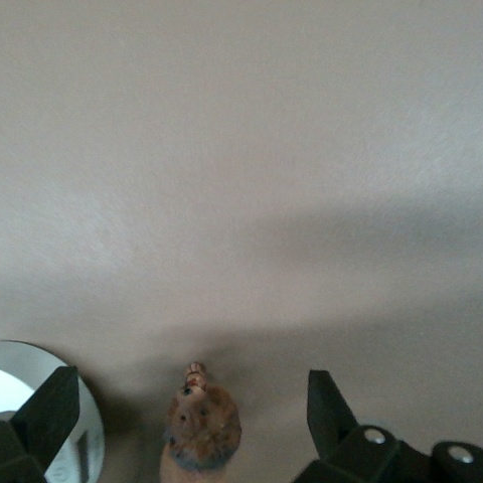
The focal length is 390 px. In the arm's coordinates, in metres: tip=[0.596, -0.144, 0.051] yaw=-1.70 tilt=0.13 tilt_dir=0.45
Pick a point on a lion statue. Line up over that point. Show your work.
Lion statue: at (201, 431)
Spot straight below the gripper: (194, 393)
Gap right in the picture ≈ 0.005 m
Gap up in the picture ≈ -0.009 m
Picture right, in the arm's axes = (cos(yaw), sin(yaw)) = (cos(-1.70), sin(-1.70)) = (-0.129, -0.992)
Picture up, in the arm's axes = (-sin(yaw), cos(yaw)) = (0.992, -0.129)
Move = gap right × picture right + gap up × picture up = 0.005 × (-0.129, -0.992) + (-0.009) × (0.992, -0.129) = (-0.010, -0.004) m
Goal = tip + move = (0.596, -0.144) + (-0.010, -0.004) = (0.586, -0.148) m
Distance to move = √((-0.010)² + (-0.004)²) = 0.011 m
Already lined up (within 0.02 m)? 0.011 < 0.02, so yes
